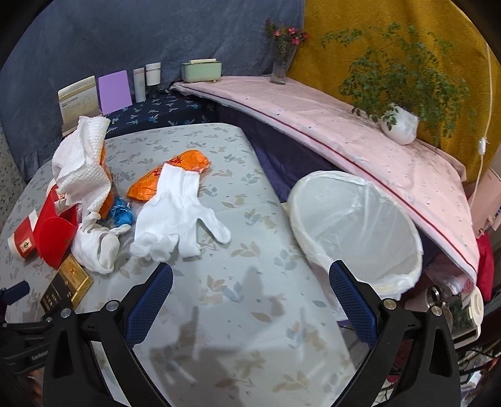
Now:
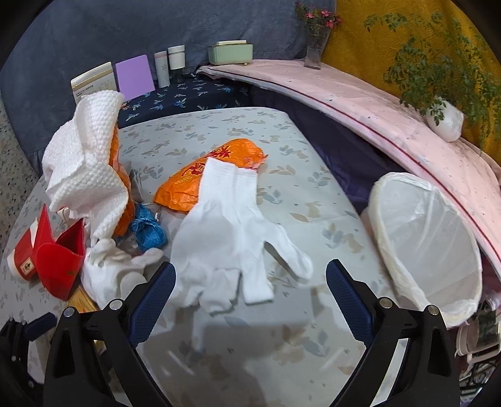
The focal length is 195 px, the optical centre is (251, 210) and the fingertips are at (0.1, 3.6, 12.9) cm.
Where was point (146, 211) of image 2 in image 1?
[121, 202]
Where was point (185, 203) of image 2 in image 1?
[148, 195]
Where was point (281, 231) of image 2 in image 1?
[210, 212]
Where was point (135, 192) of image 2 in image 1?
[114, 189]
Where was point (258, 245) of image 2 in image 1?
[192, 220]
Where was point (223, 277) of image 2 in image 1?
[167, 239]
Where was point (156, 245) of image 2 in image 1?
[127, 222]
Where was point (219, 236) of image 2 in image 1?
[168, 215]
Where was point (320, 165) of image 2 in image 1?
[255, 168]
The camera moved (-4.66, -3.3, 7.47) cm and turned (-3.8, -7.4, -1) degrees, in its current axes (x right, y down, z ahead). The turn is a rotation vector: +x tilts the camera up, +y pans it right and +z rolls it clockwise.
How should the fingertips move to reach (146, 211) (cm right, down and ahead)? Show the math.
In image 1: (121, 202)
Lens distortion: too large to triangulate
Depth by eye ≈ 18.2 cm
Right of the camera ≈ -11.0 cm
Down from the camera ≈ 0.1 cm
Offset = (right, down, depth) − fingertips = (-11.0, 0.1, 18.2) − (0.1, 3.6, 12.9) = (-11.1, -3.5, 5.3) cm
Between the fingers? no
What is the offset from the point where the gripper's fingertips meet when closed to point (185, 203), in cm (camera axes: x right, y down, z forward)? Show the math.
In image 1: (148, 195)
Lens distortion: too large to triangulate
Depth by eye ≈ 18.0 cm
Right of the camera ≈ -6.4 cm
Down from the camera ≈ -0.7 cm
Offset = (right, down, depth) − fingertips = (-6.4, -0.7, 18.0) − (0.1, 3.6, 12.9) = (-6.5, -4.3, 5.1) cm
Between the fingers? no
